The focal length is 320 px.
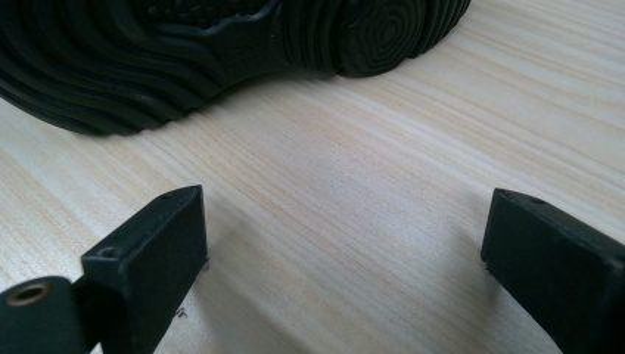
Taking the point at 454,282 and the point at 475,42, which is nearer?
the point at 454,282

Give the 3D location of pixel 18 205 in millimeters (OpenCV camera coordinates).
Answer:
(-100, 10, 109)

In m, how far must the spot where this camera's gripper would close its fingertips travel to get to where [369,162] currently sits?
0.017

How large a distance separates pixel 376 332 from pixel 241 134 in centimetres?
8.2

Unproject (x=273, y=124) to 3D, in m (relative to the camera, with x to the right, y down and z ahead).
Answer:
(-0.015, -0.020, 0.124)

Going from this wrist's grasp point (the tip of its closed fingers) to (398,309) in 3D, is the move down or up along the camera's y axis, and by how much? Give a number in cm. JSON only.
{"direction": "down", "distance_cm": 3.2}

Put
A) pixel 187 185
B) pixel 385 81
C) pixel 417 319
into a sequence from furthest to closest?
pixel 385 81 > pixel 187 185 > pixel 417 319

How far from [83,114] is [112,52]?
0.090 feet

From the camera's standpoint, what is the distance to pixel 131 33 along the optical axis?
0.295ft

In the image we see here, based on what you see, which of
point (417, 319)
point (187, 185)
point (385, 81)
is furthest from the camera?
point (385, 81)

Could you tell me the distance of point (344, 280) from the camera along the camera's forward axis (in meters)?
0.097

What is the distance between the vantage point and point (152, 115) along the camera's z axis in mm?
115

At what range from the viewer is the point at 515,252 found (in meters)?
0.076

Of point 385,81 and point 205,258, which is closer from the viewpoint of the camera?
point 205,258

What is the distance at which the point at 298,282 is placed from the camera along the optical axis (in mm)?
97

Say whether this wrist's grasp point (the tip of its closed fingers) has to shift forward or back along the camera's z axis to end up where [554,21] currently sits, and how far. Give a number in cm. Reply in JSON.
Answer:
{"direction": "forward", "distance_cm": 3.7}

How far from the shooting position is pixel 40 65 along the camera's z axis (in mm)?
89

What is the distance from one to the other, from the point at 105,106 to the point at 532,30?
0.181 m

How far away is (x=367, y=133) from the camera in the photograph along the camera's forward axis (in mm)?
122

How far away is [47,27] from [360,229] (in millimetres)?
104

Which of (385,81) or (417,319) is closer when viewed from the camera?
(417,319)

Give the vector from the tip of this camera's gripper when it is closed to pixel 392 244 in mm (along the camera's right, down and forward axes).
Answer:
(17, 15, -10)

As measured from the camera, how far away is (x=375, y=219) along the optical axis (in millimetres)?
106

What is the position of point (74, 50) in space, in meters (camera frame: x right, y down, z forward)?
(-0.066, -0.035, 0.089)

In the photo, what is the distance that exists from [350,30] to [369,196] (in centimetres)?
5.8

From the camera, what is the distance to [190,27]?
96 millimetres

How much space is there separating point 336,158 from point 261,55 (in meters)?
0.044
